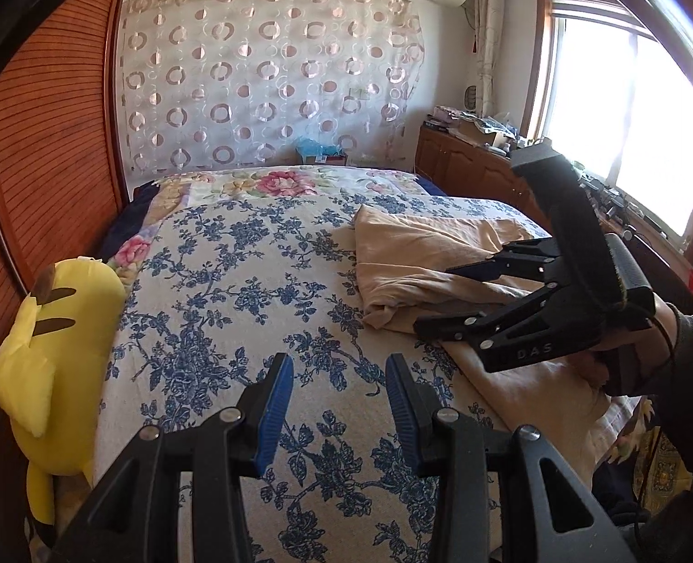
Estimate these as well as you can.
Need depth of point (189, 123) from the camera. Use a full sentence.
Along the camera's viewing axis, point (189, 123) is 1493 mm out.

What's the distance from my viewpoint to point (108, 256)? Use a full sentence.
The distance from the camera to point (108, 256) is 547 mm.

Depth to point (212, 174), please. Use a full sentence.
In this image, the depth of point (212, 174) is roughly 1172 mm.

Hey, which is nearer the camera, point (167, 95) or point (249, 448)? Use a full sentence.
Of point (249, 448) and point (167, 95), the one nearer the lens is point (249, 448).

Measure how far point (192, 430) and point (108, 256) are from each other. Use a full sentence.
As the crow flies, point (192, 430) to point (108, 256) is 759 mm.

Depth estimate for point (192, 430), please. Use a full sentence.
Looking through the camera, point (192, 430) is about 69 mm away.

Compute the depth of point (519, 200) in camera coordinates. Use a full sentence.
The distance between the lens and point (519, 200) is 1339 mm.

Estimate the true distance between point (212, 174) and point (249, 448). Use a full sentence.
The estimated distance from point (249, 448) to point (212, 174) is 1383 mm.

